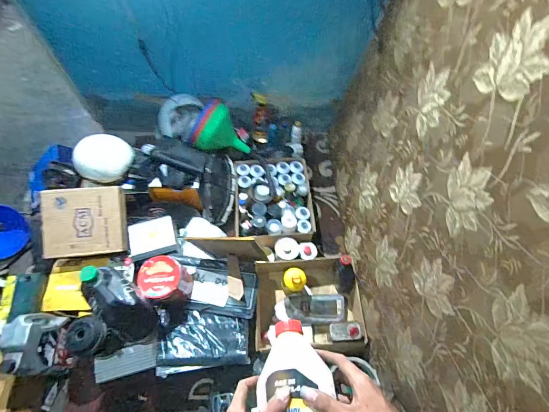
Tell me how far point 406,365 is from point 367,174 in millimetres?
653

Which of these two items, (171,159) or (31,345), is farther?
(171,159)

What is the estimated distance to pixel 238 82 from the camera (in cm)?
163.2

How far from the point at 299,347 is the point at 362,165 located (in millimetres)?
926

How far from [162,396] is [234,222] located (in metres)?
0.74

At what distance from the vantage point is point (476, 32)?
674mm

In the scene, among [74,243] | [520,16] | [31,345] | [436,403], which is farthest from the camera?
[74,243]

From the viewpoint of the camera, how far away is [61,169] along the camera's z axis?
1.34m

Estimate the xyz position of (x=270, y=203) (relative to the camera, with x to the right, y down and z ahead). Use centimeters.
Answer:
(-1.7, -1.0, 140.6)

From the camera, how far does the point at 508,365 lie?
1.928 ft

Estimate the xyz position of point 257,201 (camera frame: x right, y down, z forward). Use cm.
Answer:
(-7.3, -2.0, 139.8)

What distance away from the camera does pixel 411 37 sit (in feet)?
3.05

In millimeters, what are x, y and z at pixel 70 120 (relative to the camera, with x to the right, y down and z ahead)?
(-1180, -495, 1839)

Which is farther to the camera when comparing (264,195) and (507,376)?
(264,195)

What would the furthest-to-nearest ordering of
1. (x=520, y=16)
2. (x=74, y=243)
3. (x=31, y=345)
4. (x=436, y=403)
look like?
1. (x=74, y=243)
2. (x=31, y=345)
3. (x=436, y=403)
4. (x=520, y=16)

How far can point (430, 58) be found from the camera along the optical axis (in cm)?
83.9

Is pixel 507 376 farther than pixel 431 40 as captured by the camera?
No

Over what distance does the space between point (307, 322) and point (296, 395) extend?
92.5cm

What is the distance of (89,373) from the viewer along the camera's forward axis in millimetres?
1233

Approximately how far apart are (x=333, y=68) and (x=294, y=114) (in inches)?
11.56

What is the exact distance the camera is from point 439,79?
805 mm

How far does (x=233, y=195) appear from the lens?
1489 millimetres

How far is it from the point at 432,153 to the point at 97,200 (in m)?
1.25
